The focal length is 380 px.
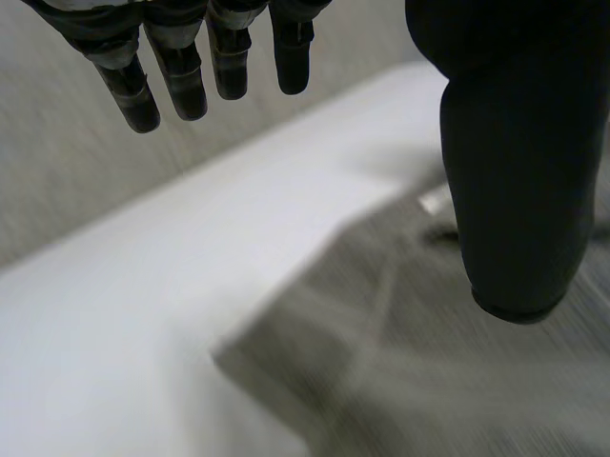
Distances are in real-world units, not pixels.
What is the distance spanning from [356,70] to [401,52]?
6.49 inches

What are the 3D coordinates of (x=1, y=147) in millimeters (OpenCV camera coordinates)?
(-478, -133, 583)

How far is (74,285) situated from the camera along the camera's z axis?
542 mm

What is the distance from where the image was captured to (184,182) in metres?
0.730

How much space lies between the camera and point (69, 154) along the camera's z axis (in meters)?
0.637

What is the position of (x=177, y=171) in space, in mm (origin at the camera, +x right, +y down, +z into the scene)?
(-257, -120, 749)

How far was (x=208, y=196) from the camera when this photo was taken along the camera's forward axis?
0.655 m

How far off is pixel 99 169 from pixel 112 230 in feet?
0.389

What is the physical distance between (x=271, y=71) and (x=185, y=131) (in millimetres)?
228

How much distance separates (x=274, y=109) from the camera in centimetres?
83.1

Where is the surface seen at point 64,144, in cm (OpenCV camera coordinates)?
(-40.9, -14.8, 62.8)

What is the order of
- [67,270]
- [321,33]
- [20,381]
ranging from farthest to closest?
1. [321,33]
2. [67,270]
3. [20,381]

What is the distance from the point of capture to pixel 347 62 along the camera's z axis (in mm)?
904

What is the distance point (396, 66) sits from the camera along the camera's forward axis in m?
0.994

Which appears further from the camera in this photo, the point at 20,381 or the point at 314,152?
the point at 314,152

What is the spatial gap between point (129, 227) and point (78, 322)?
0.695 feet

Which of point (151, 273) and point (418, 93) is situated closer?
point (151, 273)

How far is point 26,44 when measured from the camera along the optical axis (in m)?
0.566

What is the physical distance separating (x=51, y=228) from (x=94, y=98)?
0.238 meters

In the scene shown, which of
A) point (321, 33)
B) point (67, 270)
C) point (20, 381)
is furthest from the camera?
point (321, 33)

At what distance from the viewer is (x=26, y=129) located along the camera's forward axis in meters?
0.594

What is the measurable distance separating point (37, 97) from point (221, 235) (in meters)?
0.379
